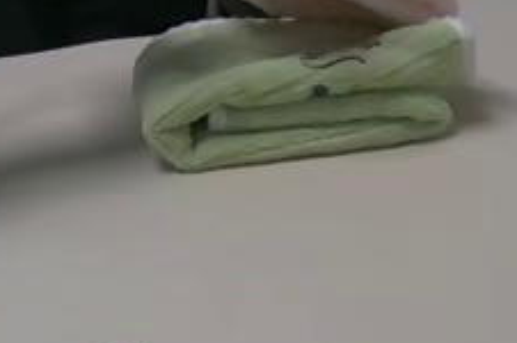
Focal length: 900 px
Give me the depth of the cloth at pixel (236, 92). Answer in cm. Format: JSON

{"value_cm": 47.5}

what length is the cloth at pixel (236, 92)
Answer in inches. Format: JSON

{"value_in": 7.2}

